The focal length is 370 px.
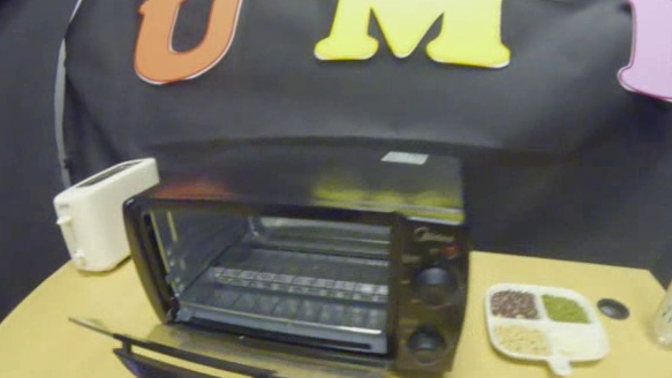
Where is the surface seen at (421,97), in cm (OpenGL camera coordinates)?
(12.3, 17.0, -56.5)

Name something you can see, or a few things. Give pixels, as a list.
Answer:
- small dark cap (612,308)
- white toaster (104,211)

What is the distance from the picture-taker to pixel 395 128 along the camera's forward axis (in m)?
0.580

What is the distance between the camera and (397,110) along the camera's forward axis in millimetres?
577

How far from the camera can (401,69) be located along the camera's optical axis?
1.861ft

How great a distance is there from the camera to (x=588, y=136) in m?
0.487

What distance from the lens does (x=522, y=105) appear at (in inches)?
20.40

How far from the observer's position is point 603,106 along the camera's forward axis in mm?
472

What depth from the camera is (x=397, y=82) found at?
57.2cm

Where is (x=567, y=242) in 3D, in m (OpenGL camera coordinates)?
(0.381, -0.089, -0.525)

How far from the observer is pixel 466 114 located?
54.6 cm

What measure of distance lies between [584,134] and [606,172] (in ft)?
0.269
